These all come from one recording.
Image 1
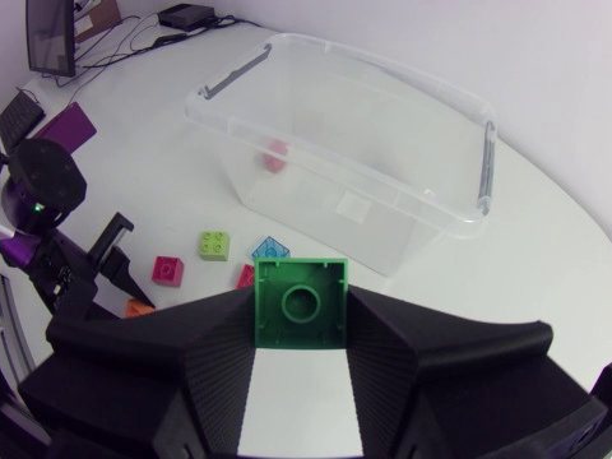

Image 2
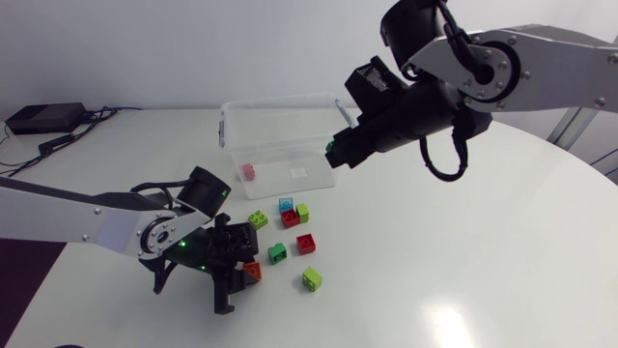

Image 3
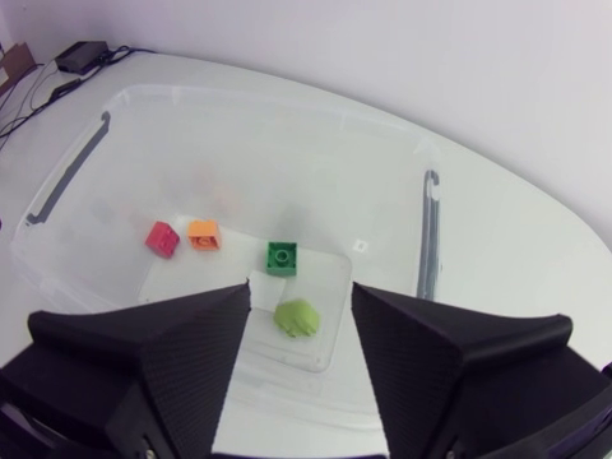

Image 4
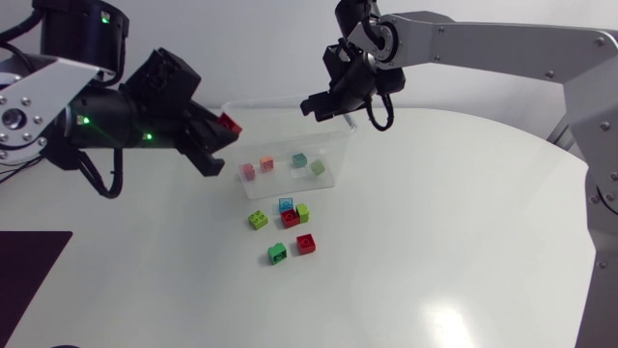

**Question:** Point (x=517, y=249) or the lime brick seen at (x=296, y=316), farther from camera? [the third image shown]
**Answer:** Looks like point (x=517, y=249).

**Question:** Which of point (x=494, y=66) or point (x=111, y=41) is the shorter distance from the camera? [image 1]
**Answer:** Point (x=494, y=66) is nearer.

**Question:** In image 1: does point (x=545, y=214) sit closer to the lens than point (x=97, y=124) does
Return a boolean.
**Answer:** True

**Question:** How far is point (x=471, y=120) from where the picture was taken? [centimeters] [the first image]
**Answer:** About 27.3 centimeters.

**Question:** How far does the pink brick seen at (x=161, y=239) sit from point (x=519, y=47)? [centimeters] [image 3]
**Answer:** ~53.0 centimeters

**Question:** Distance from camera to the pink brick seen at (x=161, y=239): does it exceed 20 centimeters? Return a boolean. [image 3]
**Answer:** True

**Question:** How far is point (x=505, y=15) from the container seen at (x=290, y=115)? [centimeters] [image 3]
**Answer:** ~34.4 centimeters

